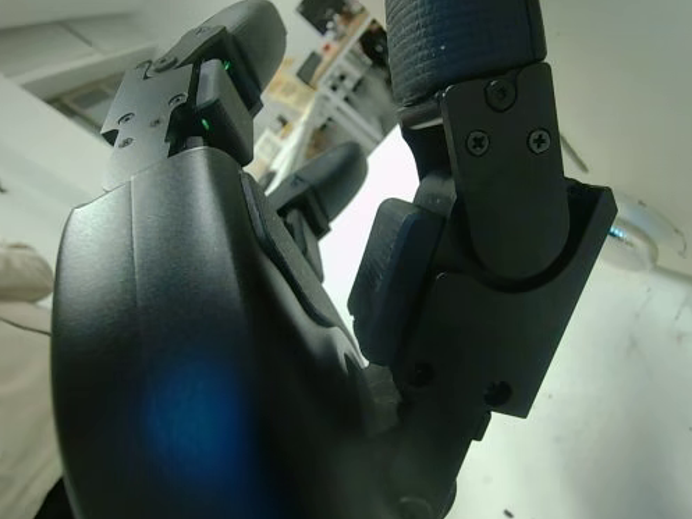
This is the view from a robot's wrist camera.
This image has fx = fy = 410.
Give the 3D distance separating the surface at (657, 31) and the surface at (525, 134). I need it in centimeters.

Roughly 5.6 centimetres

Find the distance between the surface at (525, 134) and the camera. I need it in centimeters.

Roughly 6.6 centimetres

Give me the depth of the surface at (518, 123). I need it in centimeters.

Roughly 6.5 centimetres

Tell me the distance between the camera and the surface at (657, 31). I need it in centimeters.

Roughly 8.8 centimetres

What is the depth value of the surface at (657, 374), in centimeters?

Roughly 16.0 centimetres

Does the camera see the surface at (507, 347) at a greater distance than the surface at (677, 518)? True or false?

False

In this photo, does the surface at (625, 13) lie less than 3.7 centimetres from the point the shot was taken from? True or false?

False

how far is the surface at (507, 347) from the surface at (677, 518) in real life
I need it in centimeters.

Roughly 12.0 centimetres

